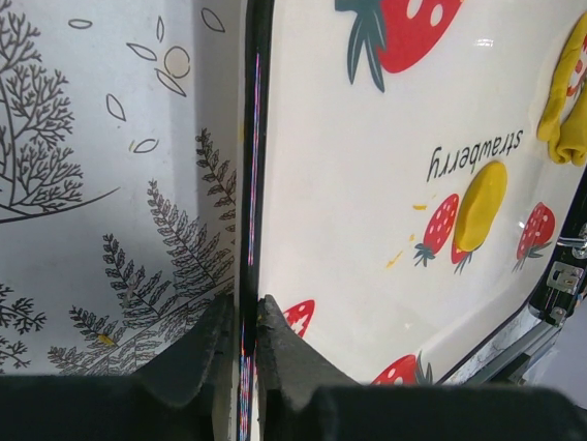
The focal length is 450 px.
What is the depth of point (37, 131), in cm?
9.3
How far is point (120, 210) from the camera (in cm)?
11.3
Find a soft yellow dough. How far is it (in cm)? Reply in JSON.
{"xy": [485, 196], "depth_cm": 26.1}
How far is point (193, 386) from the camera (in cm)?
7.4
